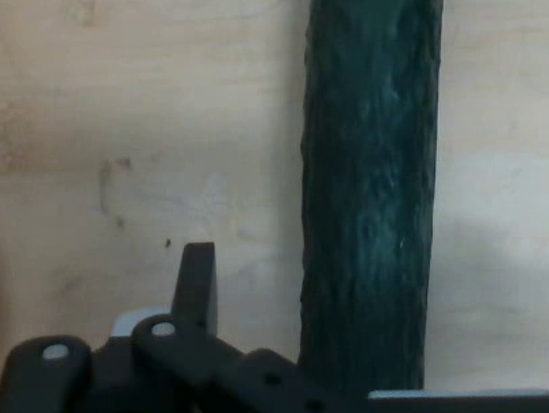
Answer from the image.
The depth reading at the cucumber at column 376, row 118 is 213mm.
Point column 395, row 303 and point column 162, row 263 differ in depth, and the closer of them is point column 395, row 303.
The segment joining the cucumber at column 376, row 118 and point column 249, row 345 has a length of 81mm.
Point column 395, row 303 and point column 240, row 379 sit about 106mm from each other.
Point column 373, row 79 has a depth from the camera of 214mm.
